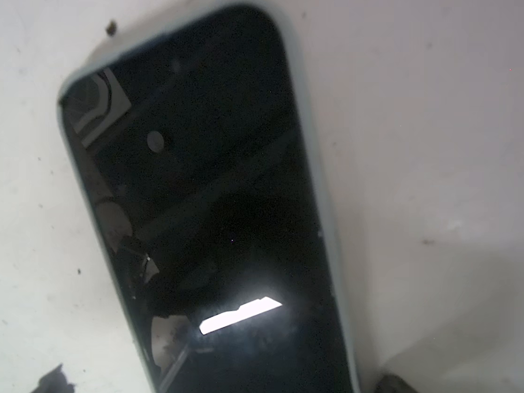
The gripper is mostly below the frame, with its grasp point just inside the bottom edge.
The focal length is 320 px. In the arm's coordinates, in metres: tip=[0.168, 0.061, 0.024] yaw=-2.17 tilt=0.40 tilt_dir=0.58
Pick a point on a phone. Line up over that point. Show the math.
Phone: at (184, 130)
Spot straight below the gripper: (229, 360)
Gap right in the picture ≈ -0.014 m
Gap up in the picture ≈ 0.070 m
Picture right, in the arm's axes = (cos(yaw), sin(yaw)) = (cos(-2.17), sin(-2.17)) = (-0.564, -0.826)
Picture up, in the arm's axes = (-sin(yaw), cos(yaw)) = (0.826, -0.564)
Move = gap right × picture right + gap up × picture up = -0.014 × (-0.564, -0.826) + 0.070 × (0.826, -0.564) = (0.066, -0.028) m
Goal = tip + move = (0.168, 0.061) + (0.066, -0.028) = (0.234, 0.033) m
Distance to move = √(0.066² + (-0.028)²) = 0.072 m
Already lined up (within 0.02 m)? 0.072 ≥ 0.02, so no
